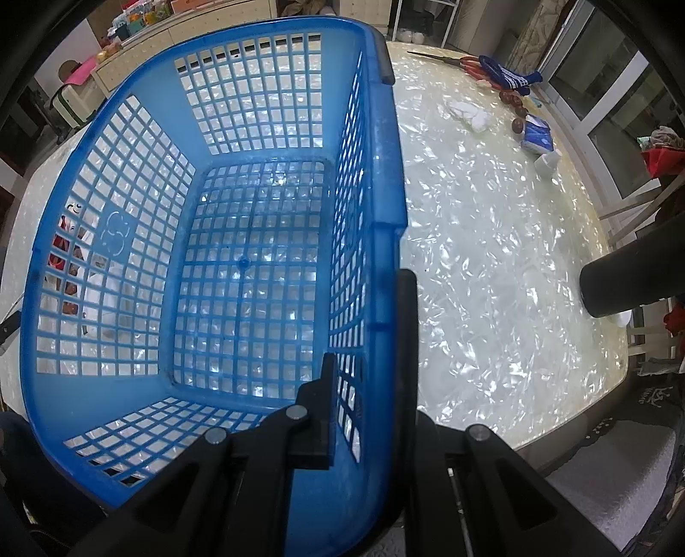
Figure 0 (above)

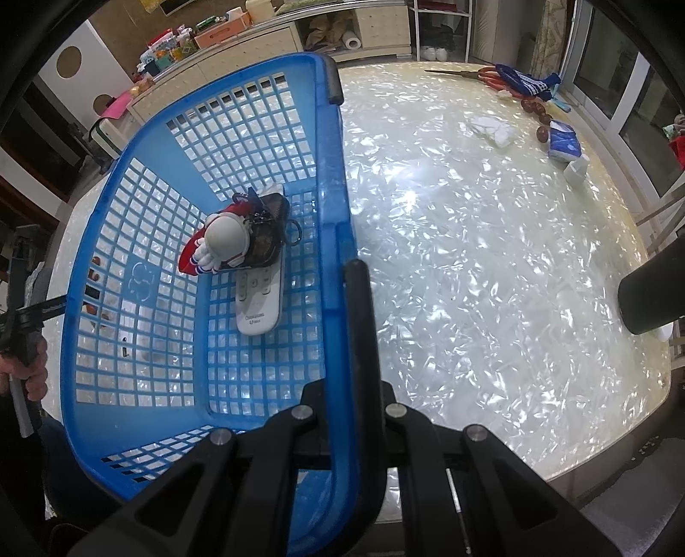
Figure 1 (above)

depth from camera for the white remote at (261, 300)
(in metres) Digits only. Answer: 0.198
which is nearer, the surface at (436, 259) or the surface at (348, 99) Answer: surface at (436, 259)
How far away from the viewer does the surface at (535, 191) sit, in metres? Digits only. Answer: 0.225
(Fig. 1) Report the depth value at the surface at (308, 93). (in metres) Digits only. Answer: 0.158
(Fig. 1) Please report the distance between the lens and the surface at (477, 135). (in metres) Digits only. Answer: 0.258
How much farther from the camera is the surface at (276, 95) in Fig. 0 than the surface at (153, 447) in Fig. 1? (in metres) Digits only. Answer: 0.028
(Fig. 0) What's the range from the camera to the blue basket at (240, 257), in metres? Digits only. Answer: 0.211
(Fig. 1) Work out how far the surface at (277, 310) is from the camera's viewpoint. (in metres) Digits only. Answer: 0.193
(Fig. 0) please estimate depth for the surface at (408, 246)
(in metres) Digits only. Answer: 0.223
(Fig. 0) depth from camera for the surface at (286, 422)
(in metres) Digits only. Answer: 0.072
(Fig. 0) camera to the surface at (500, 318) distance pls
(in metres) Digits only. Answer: 0.214
